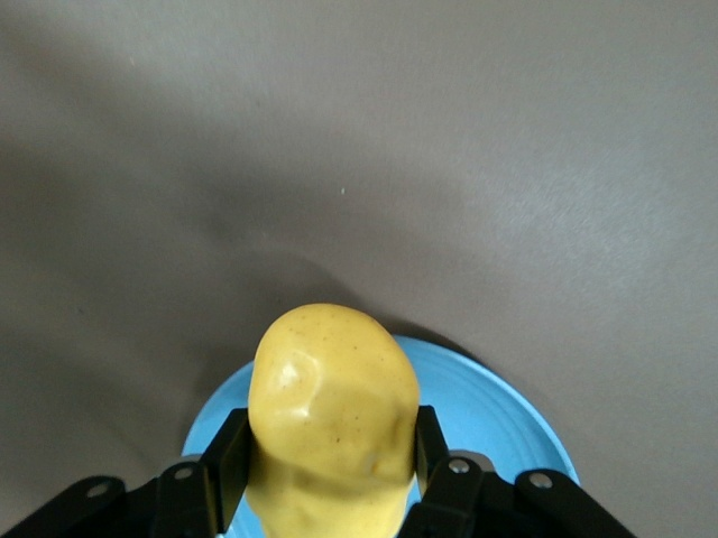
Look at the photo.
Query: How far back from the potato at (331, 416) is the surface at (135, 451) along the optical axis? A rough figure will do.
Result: 120 mm, approximately.
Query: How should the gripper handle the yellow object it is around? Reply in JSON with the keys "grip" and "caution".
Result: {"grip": "hold it from both sides with gentle, even pressure", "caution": "its surface looks smooth and rounded, so it could slip"}
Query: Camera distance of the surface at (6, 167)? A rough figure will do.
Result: It's about 228 mm away.
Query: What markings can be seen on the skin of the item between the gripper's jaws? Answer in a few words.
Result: Small dark specks
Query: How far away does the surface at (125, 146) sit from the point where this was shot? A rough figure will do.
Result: 216 mm or so.
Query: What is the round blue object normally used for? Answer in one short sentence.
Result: It is normally used for holding or serving food.
